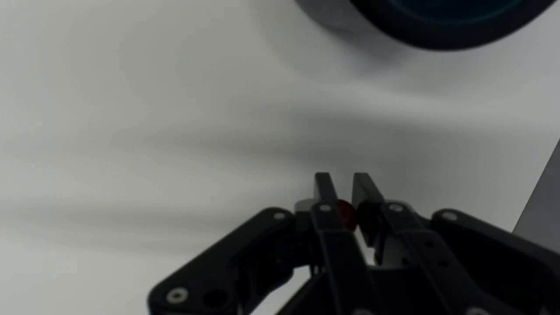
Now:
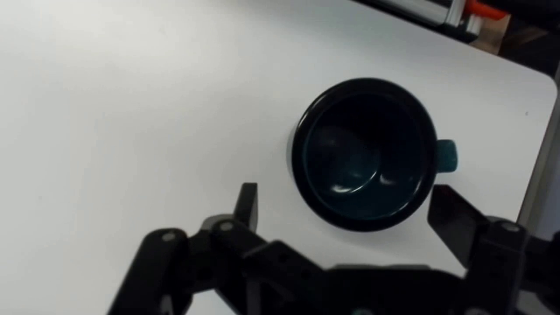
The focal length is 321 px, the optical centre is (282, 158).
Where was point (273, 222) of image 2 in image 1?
[266, 56]
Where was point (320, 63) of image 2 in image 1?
out of view
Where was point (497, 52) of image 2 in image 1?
out of view
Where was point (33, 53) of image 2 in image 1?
out of view
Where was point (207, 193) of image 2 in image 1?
[142, 16]
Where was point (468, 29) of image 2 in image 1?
out of view
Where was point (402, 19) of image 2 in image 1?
out of view
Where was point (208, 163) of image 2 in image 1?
out of view
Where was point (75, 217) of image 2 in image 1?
out of view
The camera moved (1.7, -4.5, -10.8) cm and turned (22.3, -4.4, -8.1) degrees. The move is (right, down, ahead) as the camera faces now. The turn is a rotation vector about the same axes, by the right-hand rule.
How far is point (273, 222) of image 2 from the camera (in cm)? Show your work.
Match in image 1: (266, 56)
Lens distortion: small
Corrected for the turn = (266, 56) rotated by (-22.3, 4.4, 8.1) degrees = (296, 184)
Shift in y = 184 - 222 = -38 px
Pixels from centre = 184 - 158 = 26 px
Depth = (focal length * move down - pixels from centre * move ahead) / shift = (321 * (-4.5) - 26 * (-10.8)) / (-38) = (-1444.5 - (-280.8)) / (-38) = -1163.7 / (-38) = 30.6 cm
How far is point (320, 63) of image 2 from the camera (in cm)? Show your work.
Match in image 1: out of view, so can't triangulate
Depth by eye: about 30.1 cm
